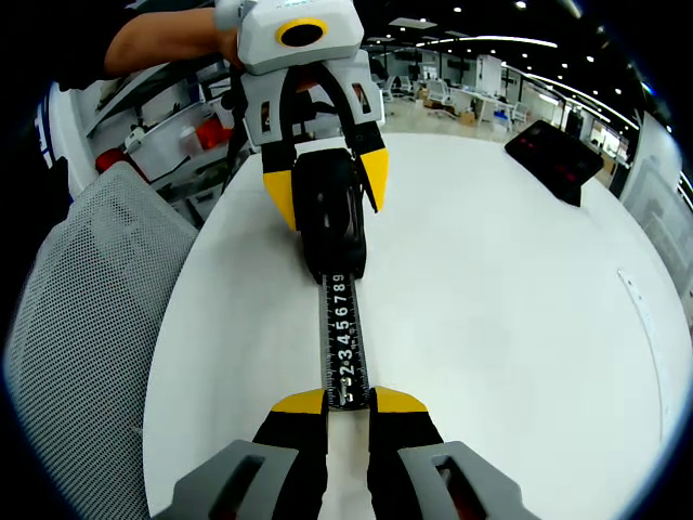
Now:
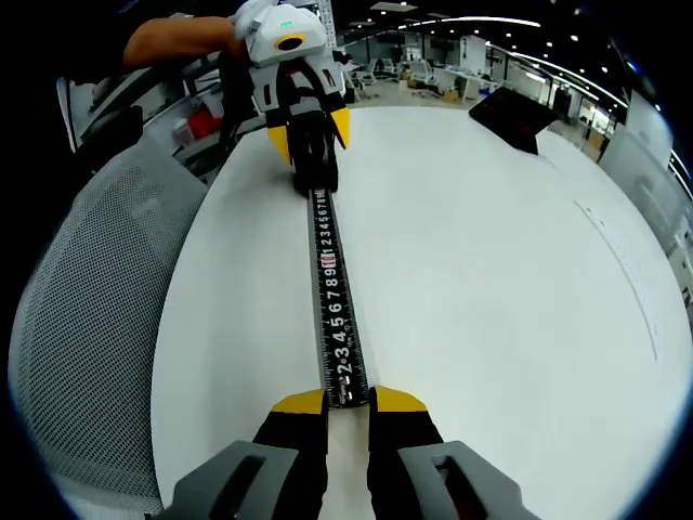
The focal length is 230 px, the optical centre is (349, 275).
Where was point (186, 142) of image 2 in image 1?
[193, 152]
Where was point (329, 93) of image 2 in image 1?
[361, 123]
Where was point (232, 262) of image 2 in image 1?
[218, 374]
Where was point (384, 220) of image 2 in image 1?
[426, 338]
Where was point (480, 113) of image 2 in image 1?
[517, 150]
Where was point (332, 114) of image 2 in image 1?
[363, 157]
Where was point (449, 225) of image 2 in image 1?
[505, 345]
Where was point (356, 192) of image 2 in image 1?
[387, 280]
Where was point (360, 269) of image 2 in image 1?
hidden
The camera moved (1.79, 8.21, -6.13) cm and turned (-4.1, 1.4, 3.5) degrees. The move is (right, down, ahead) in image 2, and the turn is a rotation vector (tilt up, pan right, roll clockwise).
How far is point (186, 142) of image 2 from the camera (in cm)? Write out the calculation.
In image 1: (193, 152)
Lens distortion: too large to triangulate
Depth by eye: about 88.1 cm
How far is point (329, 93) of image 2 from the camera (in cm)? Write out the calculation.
In image 1: (361, 123)
Lens distortion: too large to triangulate
Depth by eye: about 19.0 cm
